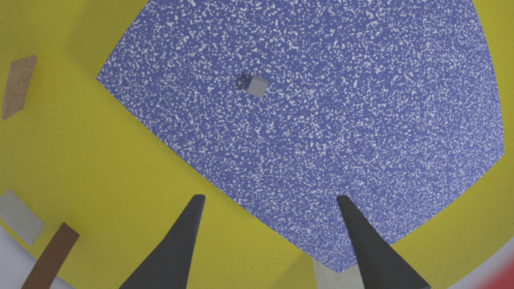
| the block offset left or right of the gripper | 0.3 inches to the left |
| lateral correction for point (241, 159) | left |
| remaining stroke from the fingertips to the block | 11.3 inches |
